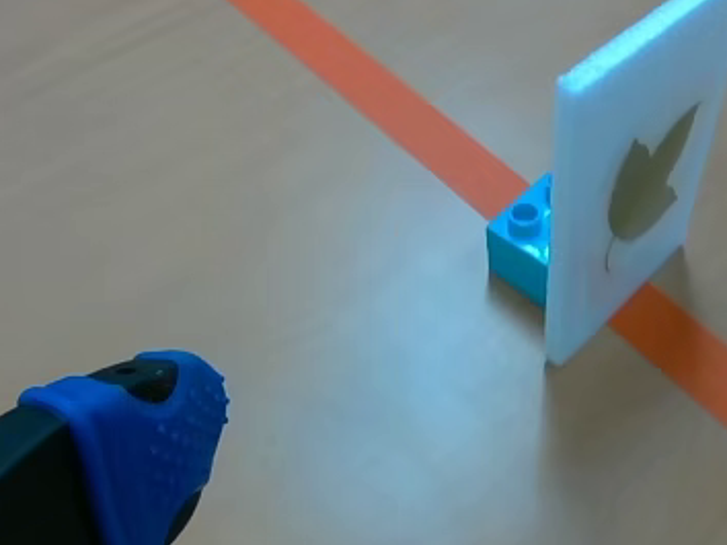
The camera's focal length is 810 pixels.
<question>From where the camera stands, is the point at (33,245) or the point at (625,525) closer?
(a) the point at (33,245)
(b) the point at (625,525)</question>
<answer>b</answer>
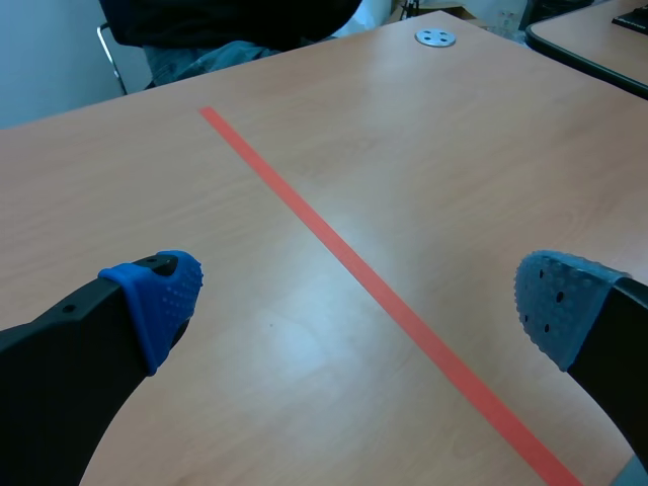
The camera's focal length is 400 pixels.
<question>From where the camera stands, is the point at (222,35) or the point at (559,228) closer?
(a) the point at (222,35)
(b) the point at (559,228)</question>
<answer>b</answer>
